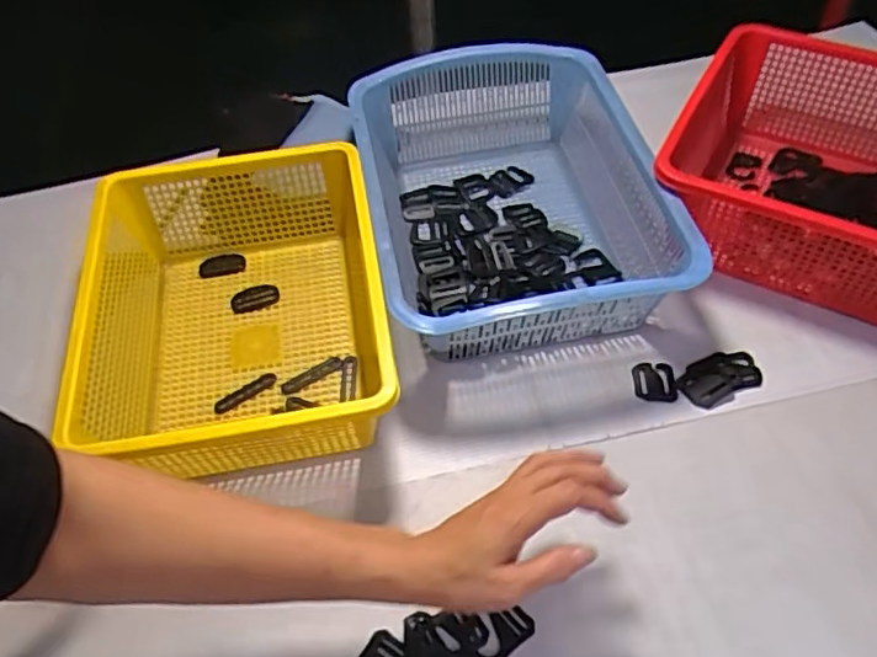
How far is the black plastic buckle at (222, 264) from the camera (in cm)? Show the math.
Edges: (198, 269), (246, 261)
Actual span ≈ 4.8 cm
Span in pixels = √((246 − 198)² + (269 − 261)²) = 49 px
Focal length ≈ 720 px
Depth = focal length × actual span ÷ span in pixels = 720 × 4.8 ÷ 49 = 70.5 cm
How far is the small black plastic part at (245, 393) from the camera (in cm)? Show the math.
Edges: (213, 412), (276, 376)
Actual span ≈ 6.3 cm
Span in pixels = √((276 − 213)² + (412 − 376)²) = 73 px
Depth = focal length × actual span ÷ span in pixels = 720 × 6.3 ÷ 73 = 62.1 cm
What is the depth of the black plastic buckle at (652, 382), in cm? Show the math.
Edges: (632, 381), (676, 381)
Actual span ≈ 3.7 cm
Span in pixels = 676 − 632 = 44 px
Depth = focal length × actual span ÷ span in pixels = 720 × 3.7 ÷ 44 = 60.5 cm
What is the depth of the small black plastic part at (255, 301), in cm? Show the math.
Edges: (230, 305), (279, 292)
Actual span ≈ 4.9 cm
Span in pixels = √((279 − 230)² + (305 − 292)²) = 51 px
Depth = focal length × actual span ÷ span in pixels = 720 × 4.9 ÷ 51 = 69.2 cm
